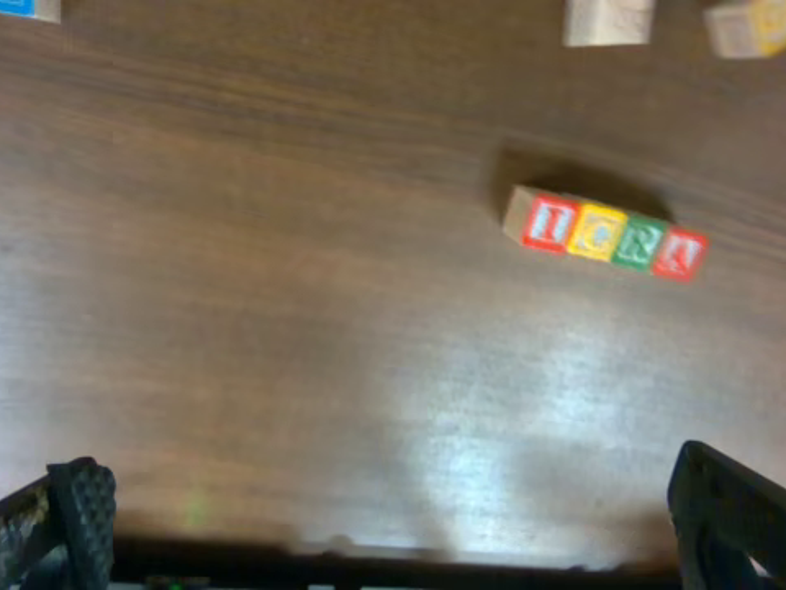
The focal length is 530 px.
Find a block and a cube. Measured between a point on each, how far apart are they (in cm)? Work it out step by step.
Block: at (601, 220), depth ≈ 31.2 cm
Cube: at (755, 25), depth ≈ 27.8 cm
Difference in the image plane ≈ 12.0 cm
Depth difference = 31.2 − 27.8 = 3.4 cm
Straight-line distance = √(difference in the image plane² + depth difference²) = √(12.0² + 3.4²) = 12.5 cm
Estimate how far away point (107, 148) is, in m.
0.28
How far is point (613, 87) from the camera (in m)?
0.31
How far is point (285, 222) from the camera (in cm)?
31.4
